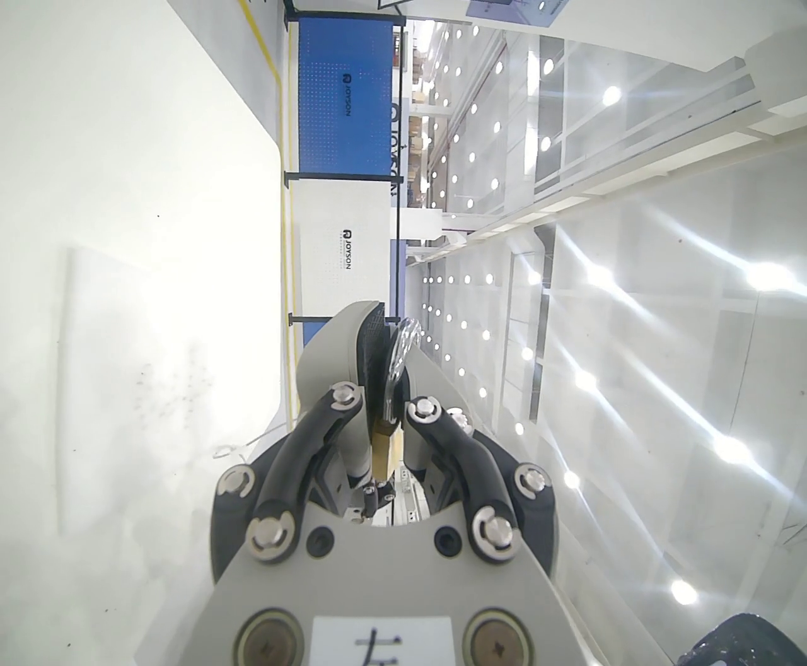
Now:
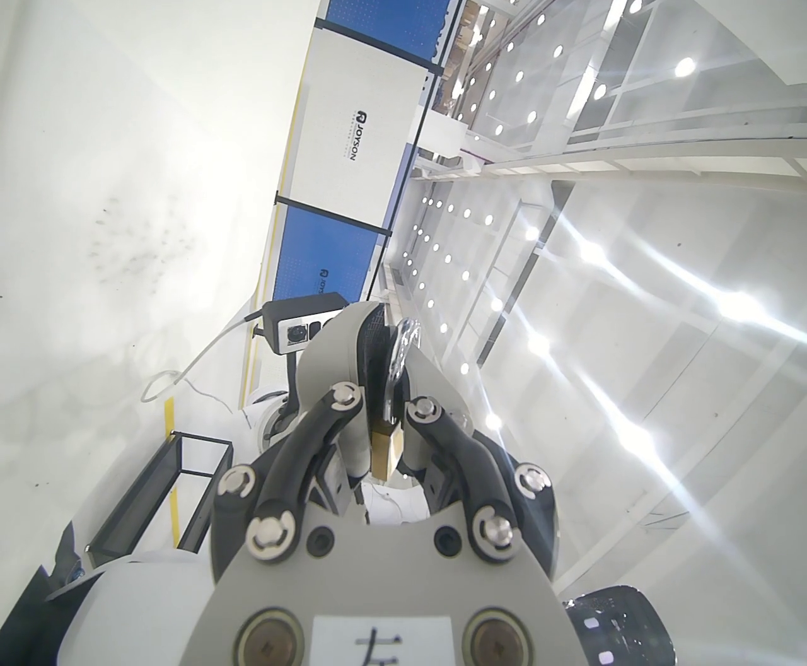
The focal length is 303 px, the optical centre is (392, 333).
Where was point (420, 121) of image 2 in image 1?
[396, 219]
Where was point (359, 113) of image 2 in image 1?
[345, 232]
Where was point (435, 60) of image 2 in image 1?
[393, 173]
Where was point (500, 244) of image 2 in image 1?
[508, 296]
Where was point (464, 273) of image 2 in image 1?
[484, 333]
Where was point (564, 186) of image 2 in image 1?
[547, 229]
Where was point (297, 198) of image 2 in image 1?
[309, 314]
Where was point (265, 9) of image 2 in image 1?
[237, 199]
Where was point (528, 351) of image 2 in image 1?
[577, 389]
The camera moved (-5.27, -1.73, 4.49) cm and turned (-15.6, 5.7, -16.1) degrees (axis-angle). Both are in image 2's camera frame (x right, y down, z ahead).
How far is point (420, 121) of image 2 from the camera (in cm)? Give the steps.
Same point in image 1: (396, 219)
Lens distortion: small
Corrected for the turn = (396, 219) rotated by (15.6, -5.7, 16.1) degrees = (414, 115)
Parallax in x = 414 - 420 = -6 px, too small to triangulate
Depth: about 260.7 cm
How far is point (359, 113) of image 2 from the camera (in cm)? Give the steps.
Same point in image 1: (345, 232)
Lens distortion: small
Corrected for the turn = (345, 232) rotated by (15.6, -5.7, 16.1) degrees = (352, 110)
Parallax in x = 352 - 359 = -7 px, too small to triangulate
Depth: about 255.2 cm
